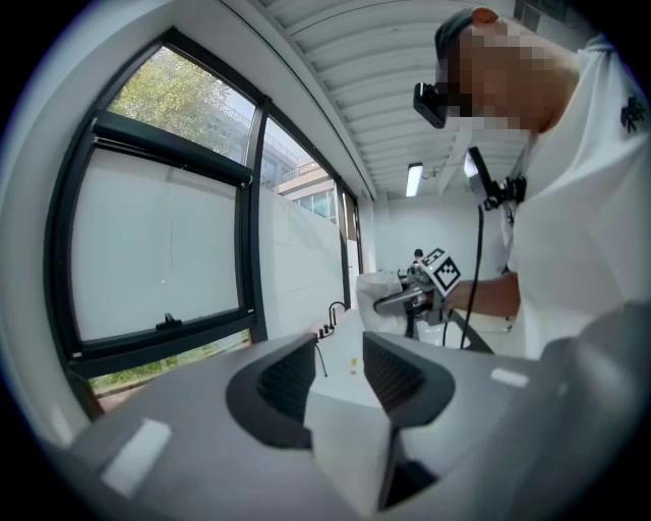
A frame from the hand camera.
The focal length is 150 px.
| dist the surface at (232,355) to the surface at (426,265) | 32.9 cm |
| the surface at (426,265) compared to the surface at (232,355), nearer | the surface at (232,355) |
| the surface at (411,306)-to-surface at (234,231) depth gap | 40.6 cm |
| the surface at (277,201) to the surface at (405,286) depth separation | 66.7 cm |
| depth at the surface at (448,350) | 6.2 cm |
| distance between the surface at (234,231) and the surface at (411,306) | 78.9 cm |
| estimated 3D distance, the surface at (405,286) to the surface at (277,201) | 95.3 cm |
